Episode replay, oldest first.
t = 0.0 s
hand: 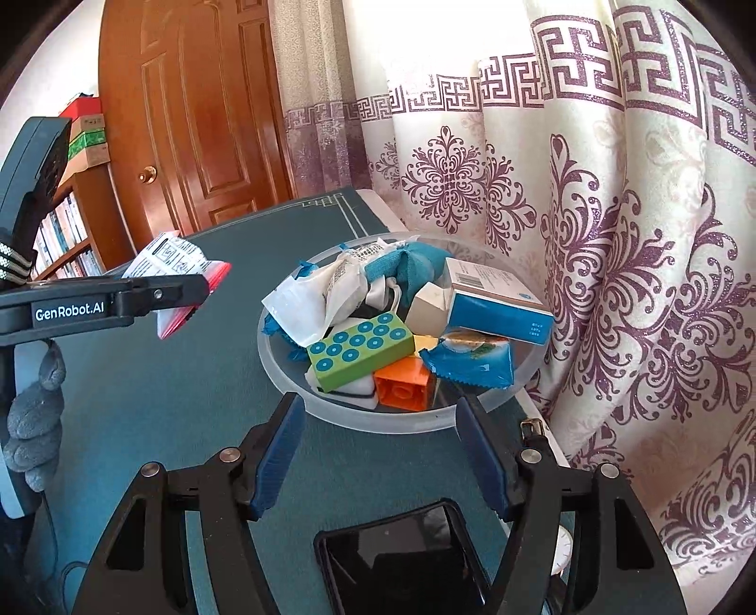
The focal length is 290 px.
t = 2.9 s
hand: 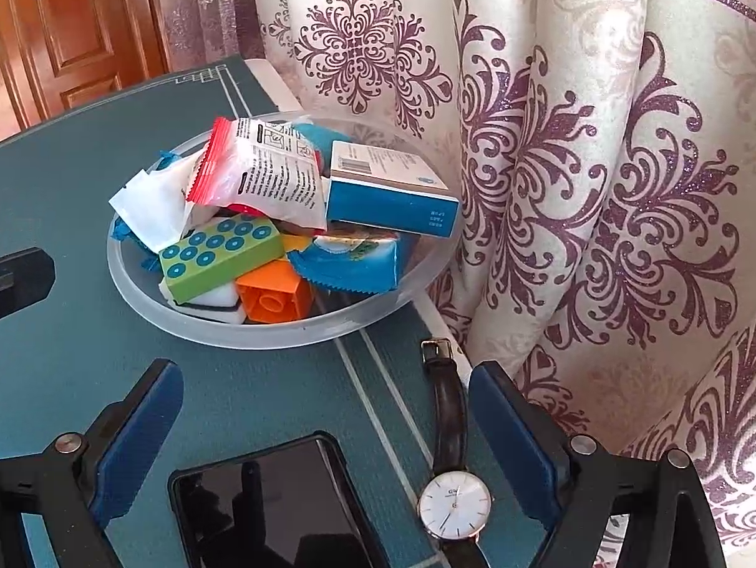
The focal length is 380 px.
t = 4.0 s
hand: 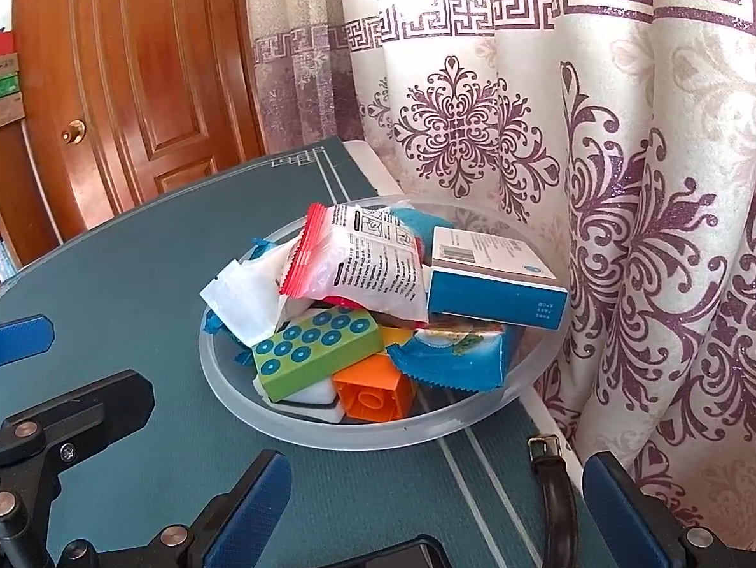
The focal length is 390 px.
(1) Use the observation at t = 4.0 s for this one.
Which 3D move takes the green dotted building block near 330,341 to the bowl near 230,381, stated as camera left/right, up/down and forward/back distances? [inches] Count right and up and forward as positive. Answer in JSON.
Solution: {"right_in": -2.1, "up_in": -0.8, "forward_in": 0.1}
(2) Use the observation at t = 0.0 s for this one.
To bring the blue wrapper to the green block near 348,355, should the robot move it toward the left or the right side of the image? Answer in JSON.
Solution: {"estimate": "left"}
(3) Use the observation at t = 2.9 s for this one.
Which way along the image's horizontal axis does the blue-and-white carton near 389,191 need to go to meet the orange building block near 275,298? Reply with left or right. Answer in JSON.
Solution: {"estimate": "left"}
